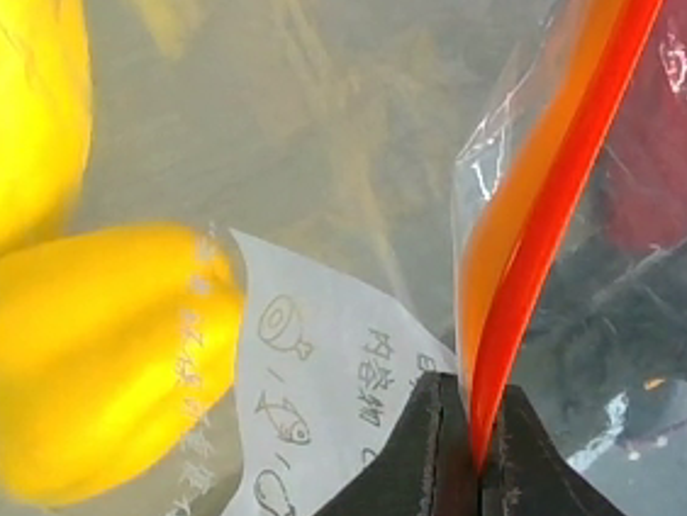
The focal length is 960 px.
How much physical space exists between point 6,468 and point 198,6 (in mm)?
176

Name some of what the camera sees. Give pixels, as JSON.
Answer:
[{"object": "zipper", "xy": [620, 45]}]

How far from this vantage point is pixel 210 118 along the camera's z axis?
375 millimetres

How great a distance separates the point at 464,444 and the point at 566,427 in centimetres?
49.9

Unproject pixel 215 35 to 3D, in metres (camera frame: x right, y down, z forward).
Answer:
(-0.046, -0.083, 0.367)

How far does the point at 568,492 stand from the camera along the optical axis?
92 millimetres

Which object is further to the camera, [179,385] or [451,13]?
[451,13]

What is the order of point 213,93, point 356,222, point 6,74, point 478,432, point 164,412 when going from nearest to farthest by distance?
point 478,432
point 6,74
point 164,412
point 213,93
point 356,222

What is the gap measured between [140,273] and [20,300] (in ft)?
0.103

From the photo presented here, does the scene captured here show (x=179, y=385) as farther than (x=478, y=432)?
Yes

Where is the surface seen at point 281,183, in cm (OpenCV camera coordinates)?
(-2.4, -3.1, 40.4)

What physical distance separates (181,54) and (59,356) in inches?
5.35

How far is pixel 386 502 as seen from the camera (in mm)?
91

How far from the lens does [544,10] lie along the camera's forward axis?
1.580ft

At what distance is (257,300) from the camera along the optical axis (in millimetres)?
325

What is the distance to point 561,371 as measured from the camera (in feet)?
1.865

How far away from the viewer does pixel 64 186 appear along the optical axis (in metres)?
0.287

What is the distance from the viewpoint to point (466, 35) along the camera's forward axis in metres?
0.452
